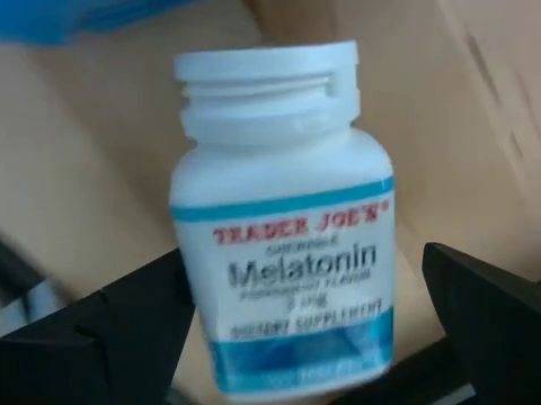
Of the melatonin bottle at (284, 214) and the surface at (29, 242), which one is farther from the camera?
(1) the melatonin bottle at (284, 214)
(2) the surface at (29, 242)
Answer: 2
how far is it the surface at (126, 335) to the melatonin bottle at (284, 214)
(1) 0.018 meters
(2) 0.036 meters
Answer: 2
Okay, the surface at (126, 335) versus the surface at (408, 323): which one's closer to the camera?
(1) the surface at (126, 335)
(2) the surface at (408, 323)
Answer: 1
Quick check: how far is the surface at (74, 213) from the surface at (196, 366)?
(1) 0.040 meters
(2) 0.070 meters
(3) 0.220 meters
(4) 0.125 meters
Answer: 2
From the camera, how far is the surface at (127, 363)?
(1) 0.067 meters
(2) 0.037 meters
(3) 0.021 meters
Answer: 1
